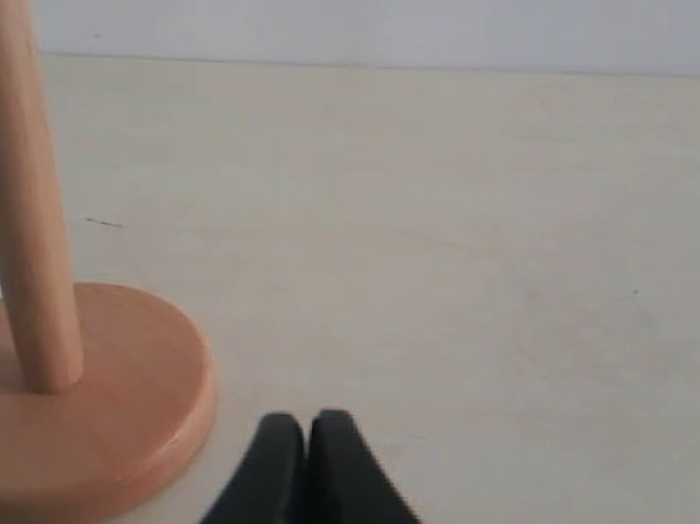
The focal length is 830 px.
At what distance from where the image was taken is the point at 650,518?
0.327m

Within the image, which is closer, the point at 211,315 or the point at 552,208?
the point at 211,315

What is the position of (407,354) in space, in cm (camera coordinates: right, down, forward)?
(2.7, 4.4, 39.4)

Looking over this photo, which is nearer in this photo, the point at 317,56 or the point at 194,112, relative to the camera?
the point at 194,112

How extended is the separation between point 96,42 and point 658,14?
0.434 meters

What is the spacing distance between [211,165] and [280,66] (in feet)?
0.550

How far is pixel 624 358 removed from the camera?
40.0 cm

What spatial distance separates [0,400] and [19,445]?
1.07 inches

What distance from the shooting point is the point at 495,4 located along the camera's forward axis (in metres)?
0.634

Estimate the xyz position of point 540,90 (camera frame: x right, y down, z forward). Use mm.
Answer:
(146, -133, 647)

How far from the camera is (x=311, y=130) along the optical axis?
0.574m

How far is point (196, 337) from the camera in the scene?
36.8 cm

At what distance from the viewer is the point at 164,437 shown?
320mm

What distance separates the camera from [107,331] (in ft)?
1.199

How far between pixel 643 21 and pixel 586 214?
22.3 centimetres

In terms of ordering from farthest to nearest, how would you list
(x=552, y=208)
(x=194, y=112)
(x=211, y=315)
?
(x=194, y=112) > (x=552, y=208) > (x=211, y=315)

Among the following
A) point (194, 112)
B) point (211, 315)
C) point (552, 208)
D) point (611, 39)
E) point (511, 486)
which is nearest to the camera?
point (511, 486)

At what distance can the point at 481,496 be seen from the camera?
0.330m

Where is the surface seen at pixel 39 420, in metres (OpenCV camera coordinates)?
(-0.121, 0.062, 0.322)

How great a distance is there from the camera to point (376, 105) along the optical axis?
2.005 feet

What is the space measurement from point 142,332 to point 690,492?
23.6cm

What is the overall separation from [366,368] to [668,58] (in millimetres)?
421
